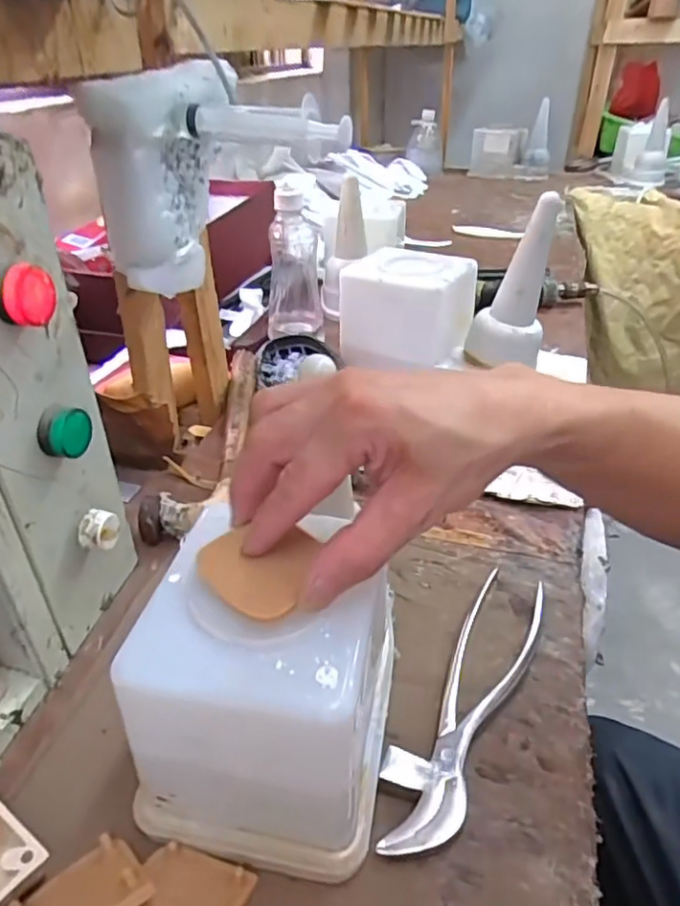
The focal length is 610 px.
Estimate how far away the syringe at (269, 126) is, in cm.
37.1
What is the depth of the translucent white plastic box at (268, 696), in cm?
29.3
